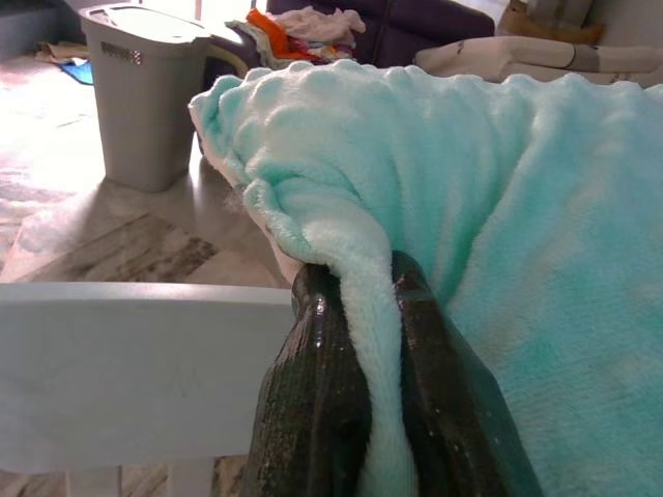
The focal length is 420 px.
Between the point at [528, 418] and the fabric at [343, 198], the one that comes first in depth is the point at [528, 418].
Measured from the camera, the point at [88, 30] is 1.174 metres away.
Looking through the camera, the point at [549, 387] is about 0.082 metres away.
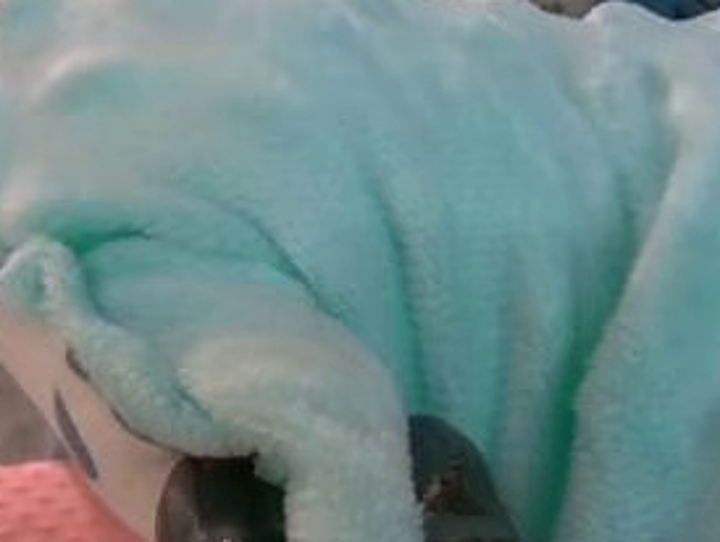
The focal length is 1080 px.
Between the point at [290, 353] and the point at [550, 438], the one that comes first in depth is the point at [290, 353].
Measured from the camera, the point at [674, 419] is 0.110 metres away.
Looking through the camera, the point at [568, 319] is about 0.118 metres away.
